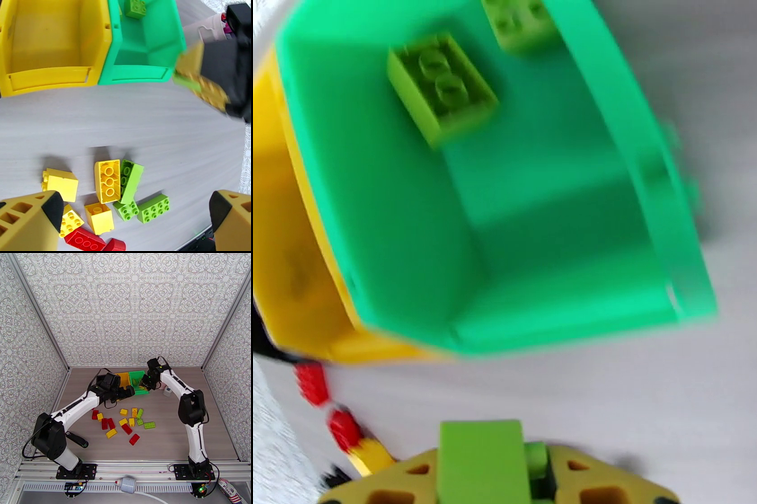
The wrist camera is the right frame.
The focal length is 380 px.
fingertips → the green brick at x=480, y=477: 24 millimeters
